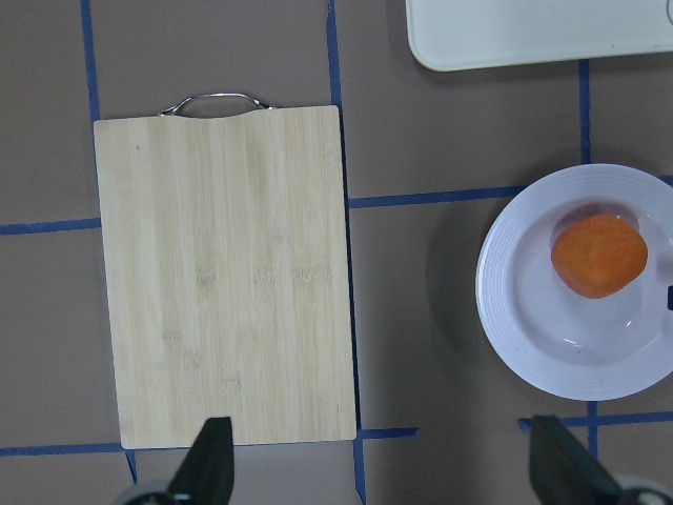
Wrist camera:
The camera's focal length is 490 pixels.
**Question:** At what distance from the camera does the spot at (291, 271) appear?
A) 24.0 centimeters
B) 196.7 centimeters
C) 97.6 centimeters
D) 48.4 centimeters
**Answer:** D

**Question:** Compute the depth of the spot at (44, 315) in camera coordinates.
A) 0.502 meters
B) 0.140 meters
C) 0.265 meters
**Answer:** A

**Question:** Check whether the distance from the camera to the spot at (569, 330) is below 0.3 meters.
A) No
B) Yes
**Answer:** A

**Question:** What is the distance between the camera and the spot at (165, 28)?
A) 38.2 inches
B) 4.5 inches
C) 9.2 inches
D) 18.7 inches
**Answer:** D

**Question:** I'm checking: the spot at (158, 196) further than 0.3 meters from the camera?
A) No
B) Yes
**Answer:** B

